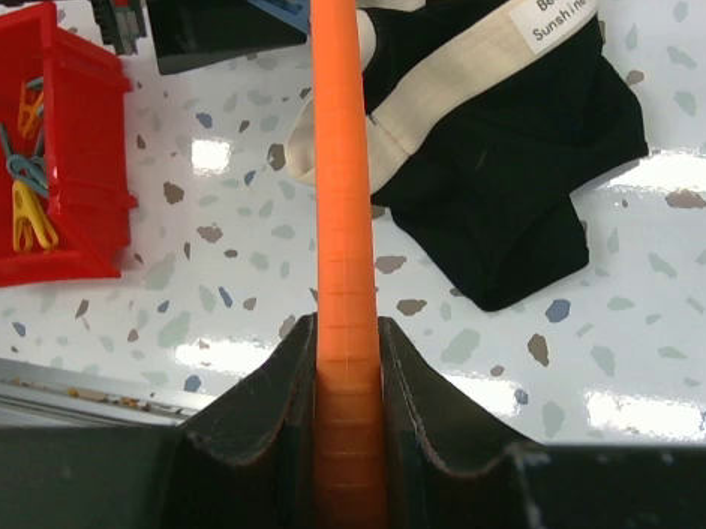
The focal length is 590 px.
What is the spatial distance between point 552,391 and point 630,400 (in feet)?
0.143

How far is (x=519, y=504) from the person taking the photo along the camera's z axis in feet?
0.114

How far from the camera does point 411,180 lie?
36.2cm

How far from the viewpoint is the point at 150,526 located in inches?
1.23

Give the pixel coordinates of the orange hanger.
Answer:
(333, 176)

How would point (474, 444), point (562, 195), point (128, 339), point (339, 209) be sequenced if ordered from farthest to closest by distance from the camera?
point (128, 339) → point (562, 195) → point (339, 209) → point (474, 444)

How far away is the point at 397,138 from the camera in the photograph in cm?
35.5

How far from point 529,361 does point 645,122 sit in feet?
0.513

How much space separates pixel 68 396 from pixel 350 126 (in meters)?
0.435

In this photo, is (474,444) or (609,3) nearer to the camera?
(474,444)

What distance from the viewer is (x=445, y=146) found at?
355 mm

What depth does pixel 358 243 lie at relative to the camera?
4.22 inches

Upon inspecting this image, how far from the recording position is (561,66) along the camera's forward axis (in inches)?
12.80

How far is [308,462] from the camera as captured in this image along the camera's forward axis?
3.35 inches

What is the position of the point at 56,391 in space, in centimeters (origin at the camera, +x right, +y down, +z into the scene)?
(-23.6, 10.1, 46.7)

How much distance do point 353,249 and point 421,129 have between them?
0.267 meters

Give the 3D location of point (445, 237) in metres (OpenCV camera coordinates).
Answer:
(0.057, -0.017, 0.362)

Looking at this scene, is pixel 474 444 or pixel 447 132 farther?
pixel 447 132
